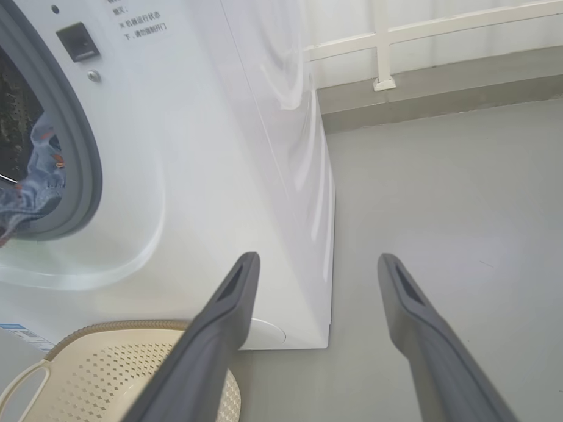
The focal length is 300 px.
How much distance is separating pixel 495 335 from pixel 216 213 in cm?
39.4

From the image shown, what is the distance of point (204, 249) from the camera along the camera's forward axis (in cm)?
30.0

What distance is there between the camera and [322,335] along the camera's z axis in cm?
38.6

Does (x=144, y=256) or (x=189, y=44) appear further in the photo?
(x=144, y=256)

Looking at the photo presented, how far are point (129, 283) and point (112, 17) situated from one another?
0.934 ft

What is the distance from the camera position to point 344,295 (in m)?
0.491

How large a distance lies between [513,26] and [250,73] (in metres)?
0.933

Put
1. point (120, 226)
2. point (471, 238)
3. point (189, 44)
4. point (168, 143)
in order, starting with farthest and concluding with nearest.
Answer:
point (471, 238), point (120, 226), point (168, 143), point (189, 44)

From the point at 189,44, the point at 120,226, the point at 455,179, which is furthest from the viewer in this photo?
the point at 455,179

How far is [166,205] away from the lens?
0.884 feet

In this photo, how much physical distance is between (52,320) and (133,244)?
258mm

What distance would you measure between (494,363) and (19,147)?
683 millimetres

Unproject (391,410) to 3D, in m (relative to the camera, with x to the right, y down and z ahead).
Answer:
(0.136, 0.247, 0.351)

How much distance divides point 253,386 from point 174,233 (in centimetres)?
28.0

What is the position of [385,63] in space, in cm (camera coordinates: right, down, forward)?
(28.9, -41.2, 80.2)

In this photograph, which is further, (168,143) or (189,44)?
(168,143)

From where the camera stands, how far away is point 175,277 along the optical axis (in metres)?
0.341

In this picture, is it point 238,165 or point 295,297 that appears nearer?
point 238,165

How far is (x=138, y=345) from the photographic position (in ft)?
1.471

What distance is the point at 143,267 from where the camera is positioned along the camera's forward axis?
33.6 centimetres

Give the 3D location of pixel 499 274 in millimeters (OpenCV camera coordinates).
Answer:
(337, 99, 426)

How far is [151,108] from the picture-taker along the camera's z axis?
0.208 m

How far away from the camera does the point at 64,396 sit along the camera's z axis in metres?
0.424
